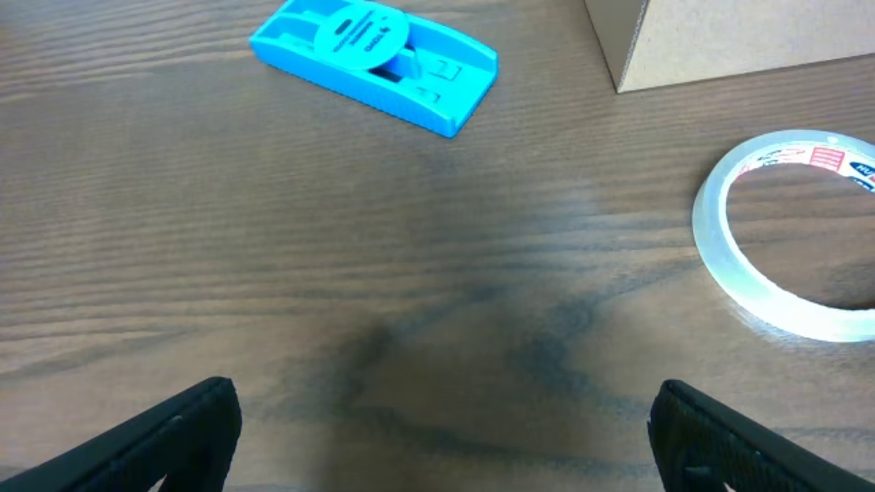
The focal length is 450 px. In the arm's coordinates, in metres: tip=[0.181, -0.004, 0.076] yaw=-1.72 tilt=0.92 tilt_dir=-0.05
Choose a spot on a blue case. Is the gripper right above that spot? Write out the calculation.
Blue case: pixel (362, 48)
Spot straight below the gripper: (465, 432)
Offset right in the picture ≈ -0.050 m
Offset up in the picture ≈ 0.187 m
Picture right, in the arm's axes = (cos(yaw), sin(yaw)) = (cos(-1.72), sin(-1.72)) = (-0.149, -0.989)
Picture up, in the arm's axes = (-sin(yaw), cos(yaw)) = (0.989, -0.149)
Move = offset right × picture right + offset up × picture up = -0.050 × (-0.149, -0.989) + 0.187 × (0.989, -0.149) = (0.192, 0.022) m
New position = tip + move = (0.181, -0.004) + (0.192, 0.022) = (0.373, 0.018) m
Length of the move = √(0.192² + 0.022²) = 0.193 m
Lined up (within 0.02 m)? 0.193 ≥ 0.02, so no
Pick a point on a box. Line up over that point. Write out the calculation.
Box: pixel (676, 41)
Spot straight below the gripper: (465, 432)
Offset right in the picture ≈ 0.106 m
Offset up in the picture ≈ 0.171 m
Picture right, in the arm's axes = (cos(yaw), sin(yaw)) = (cos(-1.72), sin(-1.72)) = (-0.149, -0.989)
Picture up, in the arm's axes = (-sin(yaw), cos(yaw)) = (0.989, -0.149)
Move = offset right × picture right + offset up × picture up = 0.106 × (-0.149, -0.989) + 0.171 × (0.989, -0.149) = (0.153, -0.130) m
New position = tip + move = (0.181, -0.004) + (0.153, -0.130) = (0.334, -0.134) m
Length of the move = √(0.153² + (-0.130)²) = 0.201 m
Lined up before moving (within 0.02 m)? 0.201 ≥ 0.02, so no
